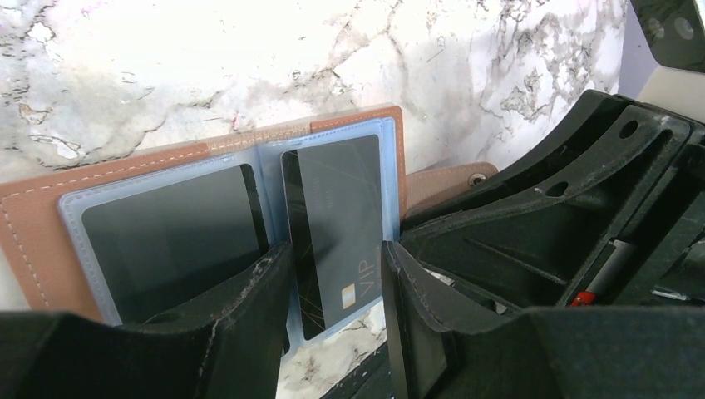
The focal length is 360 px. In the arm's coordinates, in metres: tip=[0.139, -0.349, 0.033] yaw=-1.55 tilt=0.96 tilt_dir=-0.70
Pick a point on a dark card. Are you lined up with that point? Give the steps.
Dark card: at (177, 236)
Where the gripper would land if lowered vertically: (319, 242)
Offset right in the image: about -0.057 m
Offset up in the image: about 0.014 m
Image right, in the arm's axes = (cos(yaw), sin(yaw)) = (cos(-1.55), sin(-1.55)) = (0.021, -1.000)
Image up, in the arm's axes = (-sin(yaw), cos(yaw)) = (1.000, 0.021)
Move = offset right * image right + offset up * image up = -0.057 * (0.021, -1.000) + 0.014 * (1.000, 0.021) = (0.013, 0.057) m
Goal = tip + move = (0.139, -0.349) + (0.013, 0.057) = (0.152, -0.292) m
Length of the move = sqrt(0.013^2 + 0.057^2) = 0.058 m
Lined up (within 0.02 m)? 0.058 >= 0.02, so no
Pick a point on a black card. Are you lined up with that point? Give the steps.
Black card: at (331, 170)
Where the gripper would land if lowered vertically: (319, 242)
Offset right in the image: about 0.007 m
Offset up in the image: about 0.031 m
Image right, in the arm's axes = (cos(yaw), sin(yaw)) = (cos(-1.55), sin(-1.55)) = (0.021, -1.000)
Image up, in the arm's axes = (-sin(yaw), cos(yaw)) = (1.000, 0.021)
Move = offset right * image right + offset up * image up = 0.007 * (0.021, -1.000) + 0.031 * (1.000, 0.021) = (0.031, -0.006) m
Goal = tip + move = (0.139, -0.349) + (0.031, -0.006) = (0.170, -0.355) m
Length of the move = sqrt(0.031^2 + (-0.006)^2) = 0.032 m
Lined up (within 0.02 m)? 0.032 >= 0.02, so no
